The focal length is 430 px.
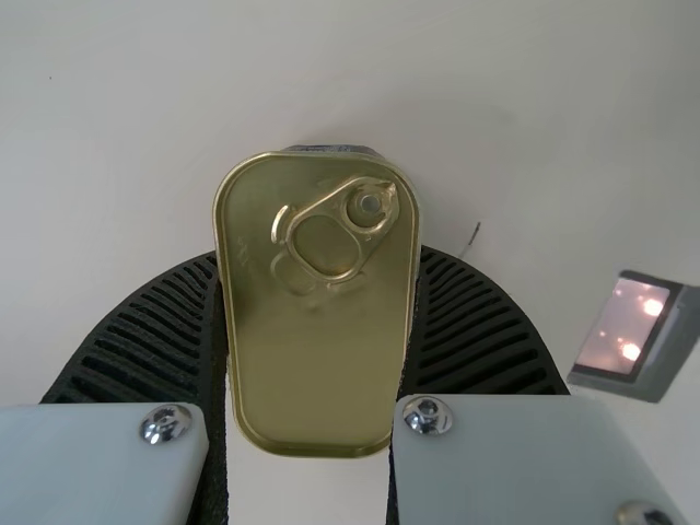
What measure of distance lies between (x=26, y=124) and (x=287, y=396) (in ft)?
0.48

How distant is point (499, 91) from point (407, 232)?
0.296 feet

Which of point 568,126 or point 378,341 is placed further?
point 568,126

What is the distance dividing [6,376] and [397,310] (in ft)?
0.66

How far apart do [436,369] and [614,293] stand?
0.15 metres

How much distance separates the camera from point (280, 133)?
0.541ft

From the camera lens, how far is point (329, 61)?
0.16 m

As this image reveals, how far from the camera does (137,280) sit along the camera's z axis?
0.606ft

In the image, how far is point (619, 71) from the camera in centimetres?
15.9

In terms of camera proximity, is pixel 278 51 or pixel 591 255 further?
pixel 591 255

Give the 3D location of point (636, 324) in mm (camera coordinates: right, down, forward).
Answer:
(133, 29, 199)

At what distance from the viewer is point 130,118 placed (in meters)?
0.16

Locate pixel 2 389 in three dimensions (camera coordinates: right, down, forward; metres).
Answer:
(-0.166, 0.061, 0.203)

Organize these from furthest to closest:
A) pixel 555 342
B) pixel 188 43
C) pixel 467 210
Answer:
pixel 555 342 → pixel 467 210 → pixel 188 43

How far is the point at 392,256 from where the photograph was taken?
10.7 centimetres

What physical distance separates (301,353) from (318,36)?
11.2cm

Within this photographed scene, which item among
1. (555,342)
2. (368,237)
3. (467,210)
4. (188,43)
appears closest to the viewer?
(368,237)

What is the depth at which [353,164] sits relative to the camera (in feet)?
0.33

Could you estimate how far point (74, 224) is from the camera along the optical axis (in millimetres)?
176

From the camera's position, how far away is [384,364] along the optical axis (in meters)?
0.12

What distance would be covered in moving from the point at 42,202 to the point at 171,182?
0.05 meters

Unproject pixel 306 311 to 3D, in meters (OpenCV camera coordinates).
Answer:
(-0.011, 0.013, 0.112)

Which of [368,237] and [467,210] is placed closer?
[368,237]
